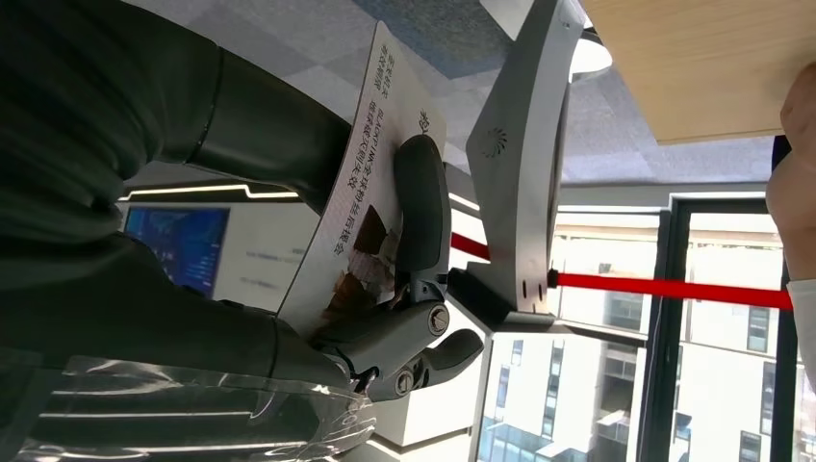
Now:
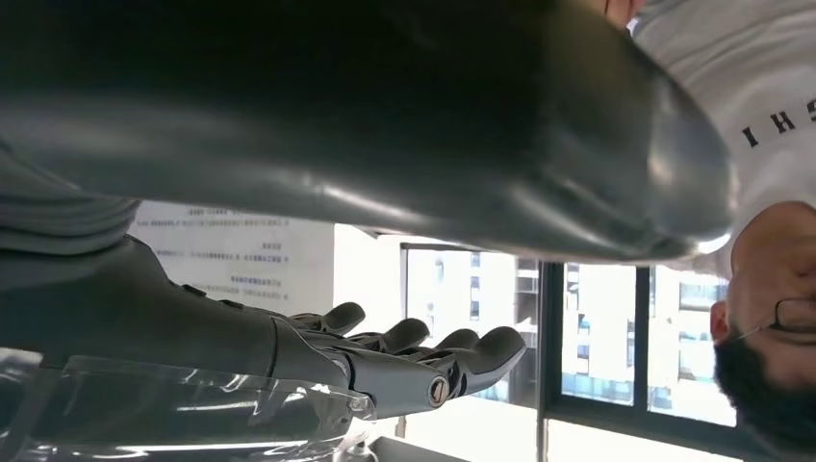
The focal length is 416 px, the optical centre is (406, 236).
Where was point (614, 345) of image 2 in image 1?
out of view
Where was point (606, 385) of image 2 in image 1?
out of view
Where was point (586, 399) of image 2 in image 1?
out of view
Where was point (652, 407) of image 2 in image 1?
out of view
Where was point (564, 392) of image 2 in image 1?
out of view
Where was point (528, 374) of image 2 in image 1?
out of view
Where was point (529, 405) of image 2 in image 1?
out of view
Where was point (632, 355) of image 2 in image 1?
out of view
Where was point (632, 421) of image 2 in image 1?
out of view
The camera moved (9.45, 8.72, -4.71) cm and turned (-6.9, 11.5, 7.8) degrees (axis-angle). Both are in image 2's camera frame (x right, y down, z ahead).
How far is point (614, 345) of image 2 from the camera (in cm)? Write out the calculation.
Same point in image 1: out of view, so can't triangulate
Estimated depth: about 318.2 cm
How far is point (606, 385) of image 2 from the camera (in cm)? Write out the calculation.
Same point in image 1: out of view, so can't triangulate
Estimated depth: about 316.7 cm
